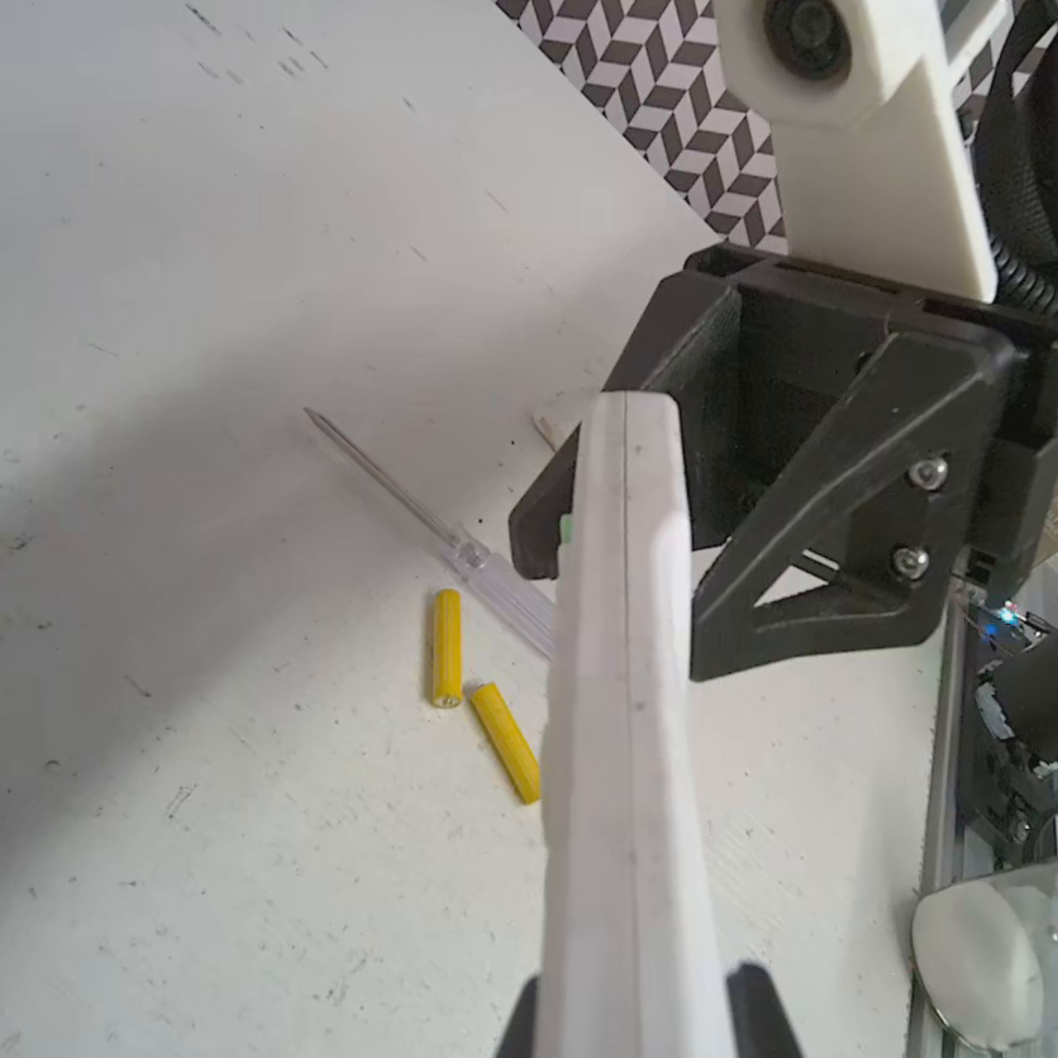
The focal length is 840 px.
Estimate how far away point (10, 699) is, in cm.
22.6
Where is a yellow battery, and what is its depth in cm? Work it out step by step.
Pixel: (443, 691)
Edges: (444, 590), (444, 708)
Span in the image = 708 - 590 = 118 px
Physical span ≈ 4.2 cm
Distance from the camera = focal length * physical span / span in the image = 840 * 4.2 / 118 = 29.9 cm
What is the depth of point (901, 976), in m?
0.365
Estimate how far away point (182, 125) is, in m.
0.390
